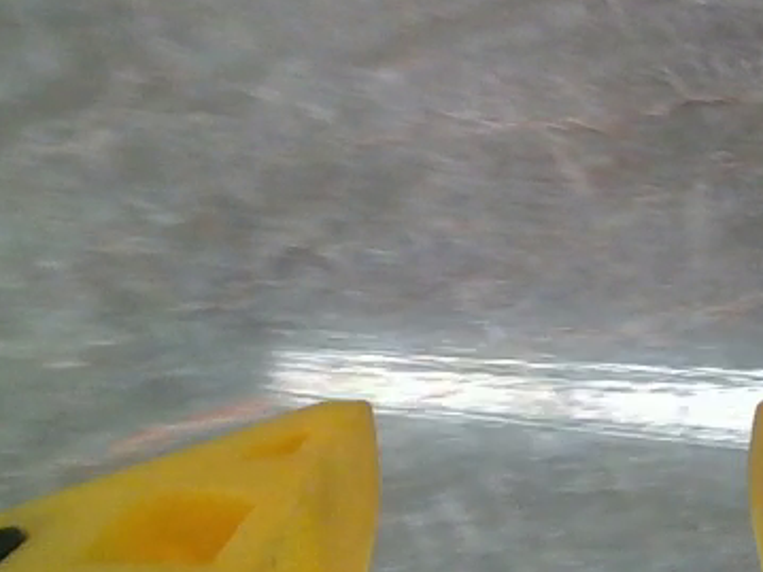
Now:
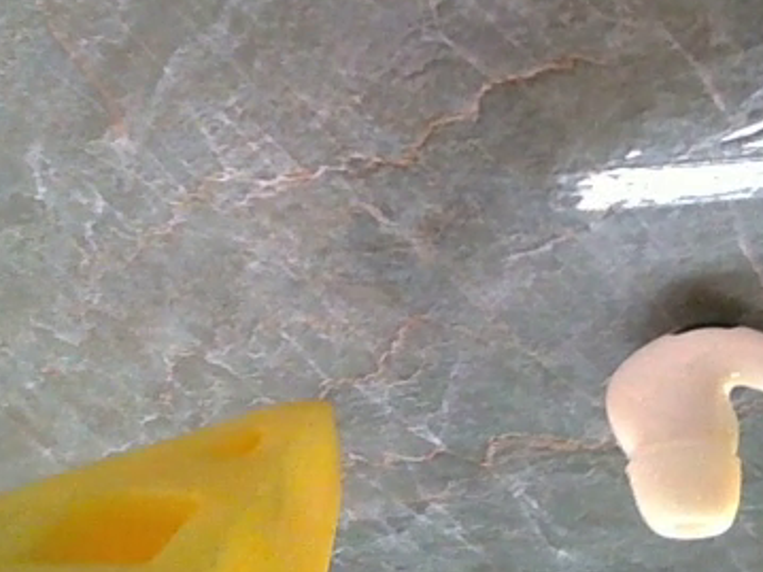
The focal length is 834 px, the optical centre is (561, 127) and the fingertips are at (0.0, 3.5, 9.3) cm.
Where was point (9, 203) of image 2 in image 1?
[217, 95]
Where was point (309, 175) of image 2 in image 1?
[529, 124]
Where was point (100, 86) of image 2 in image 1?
[406, 34]
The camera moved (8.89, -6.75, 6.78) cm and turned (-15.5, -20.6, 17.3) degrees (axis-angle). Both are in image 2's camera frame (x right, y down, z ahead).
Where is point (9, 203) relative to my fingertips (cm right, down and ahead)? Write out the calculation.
Match in image 1: (217, 95)
Lens distortion: small
With the camera's turn undone = (217, 95) rotated by (15.5, 20.6, -17.3) degrees = (499, -69)
Disparity in x = 499 - 9 = 490 px
Pixels from centre = 499 - 561 = -62 px
Depth = (focal length * move right - pixels from centre * move ahead) / disparity = (834 * 8.89 - (-62) * 6.78) / 490 = (7414.26 - (-420.36)) / 490 = 7834.62 / 490 = 16.0 cm
Right of the camera = (x - centre x) * depth / focal length = (9 - 561) * 16.0 / 834 = -10.6 cm
Down from the camera = (y - centre y) * depth / focal length = (203 - 127) * 16.0 / 834 = 1.5 cm
Offset = (right, down, depth) - fingertips = (-10.6, 1.5, 16.0) - (0.0, 3.5, 9.3) = (-10.6, -2.0, 6.7) cm
Between the fingers? no
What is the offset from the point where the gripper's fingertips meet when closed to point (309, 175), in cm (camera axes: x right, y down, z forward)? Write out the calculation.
Match in image 1: (529, 124)
Lens distortion: small
With the camera's turn undone = (529, 124) rotated by (15.5, 20.6, -17.3) degrees = (804, -151)
Disparity in x = 804 - 309 = 495 px
Pixels from centre = 804 - 561 = 243 px
Depth = (focal length * move right - pixels from centre * move ahead) / disparity = (834 * 8.89 - 243 * 6.78) / 495 = (7414.26 - 1647.54) / 495 = 5766.72 / 495 = 11.6 cm
Right of the camera = (x - centre x) * depth / focal length = (309 - 561) * 11.6 / 834 = -3.5 cm
Down from the camera = (y - centre y) * depth / focal length = (175 - 127) * 11.6 / 834 = 0.7 cm
Offset = (right, down, depth) - fingertips = (-3.5, 0.7, 11.6) - (0.0, 3.5, 9.3) = (-3.5, -2.8, 2.3) cm
Between the fingers? no
